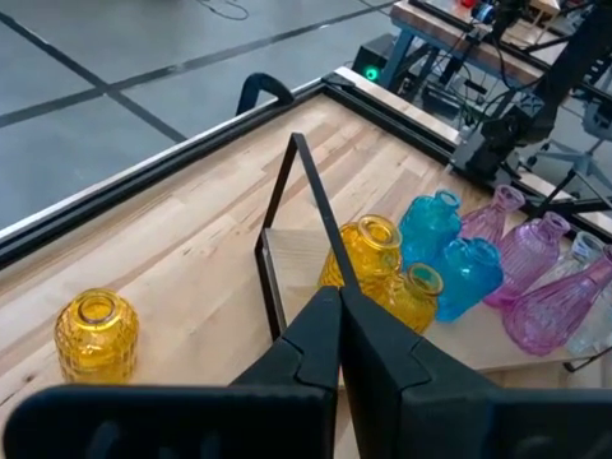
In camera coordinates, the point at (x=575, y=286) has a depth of 441mm.
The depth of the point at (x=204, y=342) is 419mm.
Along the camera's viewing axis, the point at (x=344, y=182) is 686mm out.
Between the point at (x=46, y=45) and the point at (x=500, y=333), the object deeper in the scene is the point at (x=46, y=45).
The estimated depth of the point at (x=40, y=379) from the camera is 349mm.
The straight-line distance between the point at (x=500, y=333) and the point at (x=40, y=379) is 482mm.
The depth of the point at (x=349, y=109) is 878mm.
